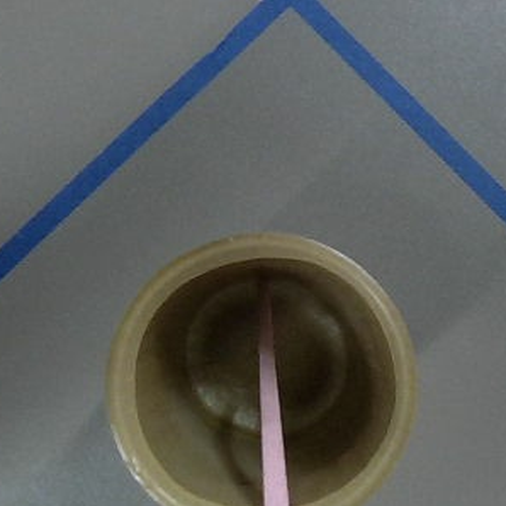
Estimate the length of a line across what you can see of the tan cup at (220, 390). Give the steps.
True size ≈ 8.2 cm
Endpoints: (108, 406), (413, 365)
Size in pixels = √((413 - 108)² + (406 - 365)²) = 308 px
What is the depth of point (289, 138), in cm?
34.0
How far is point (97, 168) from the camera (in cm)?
33.7
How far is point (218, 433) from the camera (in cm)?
30.8
